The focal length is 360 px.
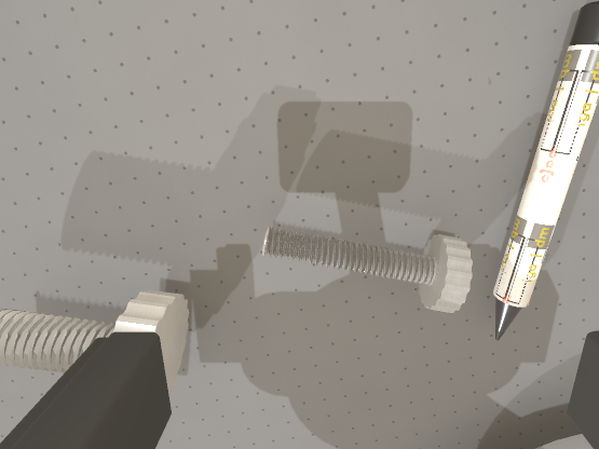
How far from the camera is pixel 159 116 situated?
139 millimetres

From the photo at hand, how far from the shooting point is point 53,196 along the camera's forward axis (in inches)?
6.03

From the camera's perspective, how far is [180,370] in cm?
18.0

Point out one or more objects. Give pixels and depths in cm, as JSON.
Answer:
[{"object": "bolt", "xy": [431, 270], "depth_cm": 13.3}, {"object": "marker", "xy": [557, 153], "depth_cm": 12.1}]

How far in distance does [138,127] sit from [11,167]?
0.06 m

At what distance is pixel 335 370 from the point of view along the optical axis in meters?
0.17

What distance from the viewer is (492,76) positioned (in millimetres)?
125

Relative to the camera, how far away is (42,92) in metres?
0.14

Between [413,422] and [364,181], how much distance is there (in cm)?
12.7

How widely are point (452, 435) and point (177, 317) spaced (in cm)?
14.8

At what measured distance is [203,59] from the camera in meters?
0.13

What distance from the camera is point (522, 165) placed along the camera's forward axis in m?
0.14

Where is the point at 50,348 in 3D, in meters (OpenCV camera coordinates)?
(-0.089, 0.044, 0.140)

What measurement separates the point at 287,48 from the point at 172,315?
109 mm

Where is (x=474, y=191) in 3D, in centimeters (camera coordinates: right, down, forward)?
(7.0, -1.3, 14.0)
